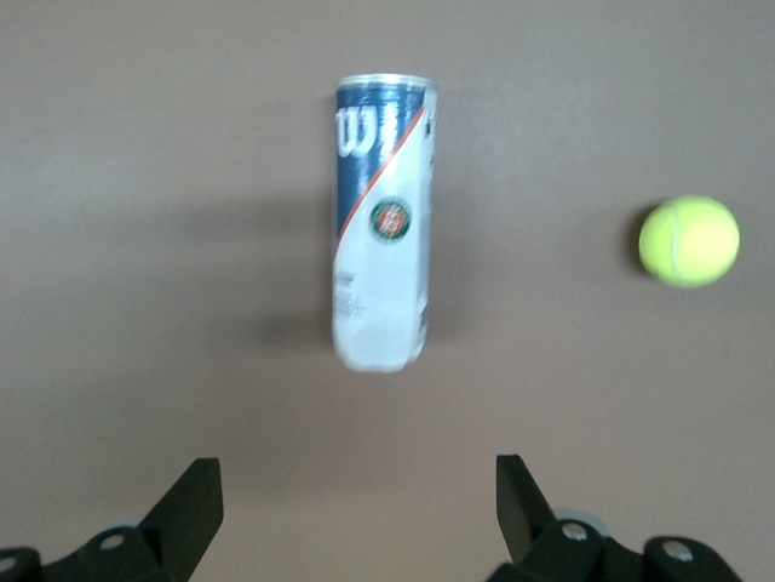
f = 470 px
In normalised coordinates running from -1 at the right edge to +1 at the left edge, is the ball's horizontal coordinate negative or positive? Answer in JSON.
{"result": "negative"}

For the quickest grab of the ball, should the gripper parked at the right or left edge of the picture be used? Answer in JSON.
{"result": "right"}

